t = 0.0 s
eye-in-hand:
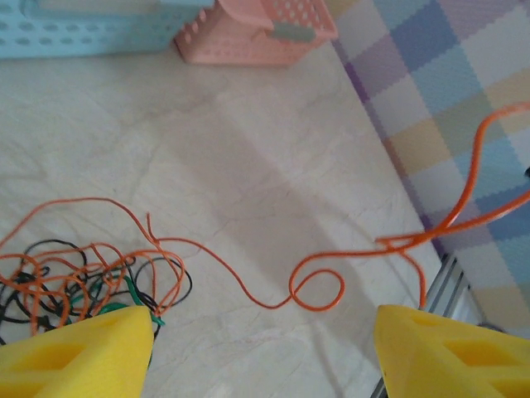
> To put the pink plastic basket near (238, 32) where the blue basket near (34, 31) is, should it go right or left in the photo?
Left
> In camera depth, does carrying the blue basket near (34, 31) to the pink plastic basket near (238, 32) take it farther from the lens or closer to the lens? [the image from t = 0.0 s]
Farther
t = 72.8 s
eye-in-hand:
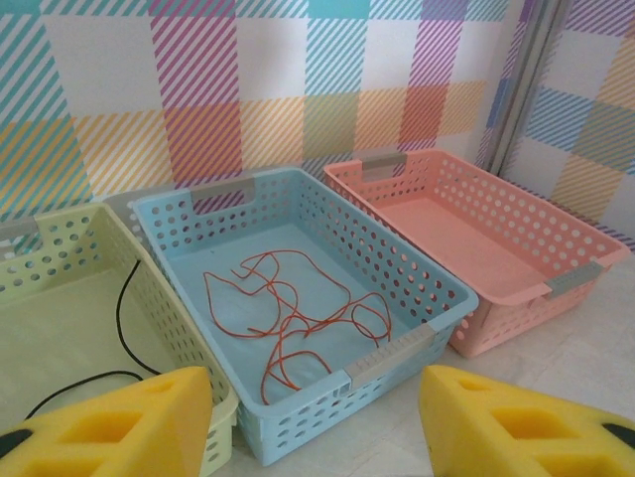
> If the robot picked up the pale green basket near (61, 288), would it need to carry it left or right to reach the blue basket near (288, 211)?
Right
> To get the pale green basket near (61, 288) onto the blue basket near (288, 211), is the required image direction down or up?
Up
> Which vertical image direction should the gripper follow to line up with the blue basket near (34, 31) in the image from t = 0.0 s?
Up
